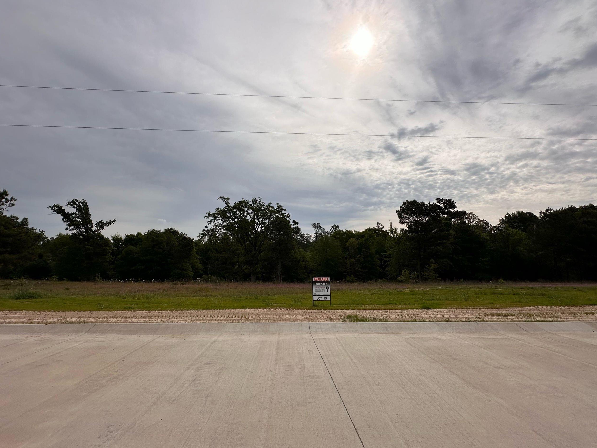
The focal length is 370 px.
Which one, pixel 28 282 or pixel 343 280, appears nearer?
pixel 28 282

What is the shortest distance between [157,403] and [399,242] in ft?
178

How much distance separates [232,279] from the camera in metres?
52.4

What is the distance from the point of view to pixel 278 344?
28.7 ft

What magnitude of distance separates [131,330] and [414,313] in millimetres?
9454

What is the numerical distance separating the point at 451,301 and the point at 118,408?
618 inches

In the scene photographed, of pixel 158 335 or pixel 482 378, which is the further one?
pixel 158 335

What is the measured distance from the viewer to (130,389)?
5722mm

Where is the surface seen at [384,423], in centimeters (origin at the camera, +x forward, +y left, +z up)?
(467, -106, -249)

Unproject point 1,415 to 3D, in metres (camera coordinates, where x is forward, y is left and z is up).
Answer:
(4.76, 3.91, -2.52)

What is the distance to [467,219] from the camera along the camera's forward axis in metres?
70.5

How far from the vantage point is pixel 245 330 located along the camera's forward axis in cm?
1024

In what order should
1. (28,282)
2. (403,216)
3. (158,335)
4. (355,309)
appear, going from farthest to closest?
(403,216) → (28,282) → (355,309) → (158,335)

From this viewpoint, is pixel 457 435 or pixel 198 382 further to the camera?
pixel 198 382

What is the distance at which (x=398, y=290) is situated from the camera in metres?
26.5

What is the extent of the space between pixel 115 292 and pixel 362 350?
20.3 meters

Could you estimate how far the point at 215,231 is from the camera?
5262cm

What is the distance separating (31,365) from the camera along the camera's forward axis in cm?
698

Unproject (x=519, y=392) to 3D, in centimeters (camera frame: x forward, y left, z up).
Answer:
(579, -338, -258)

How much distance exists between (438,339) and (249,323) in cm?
525

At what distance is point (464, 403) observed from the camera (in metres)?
5.33

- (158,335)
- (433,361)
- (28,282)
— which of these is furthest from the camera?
(28,282)

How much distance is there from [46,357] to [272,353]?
4.69 m
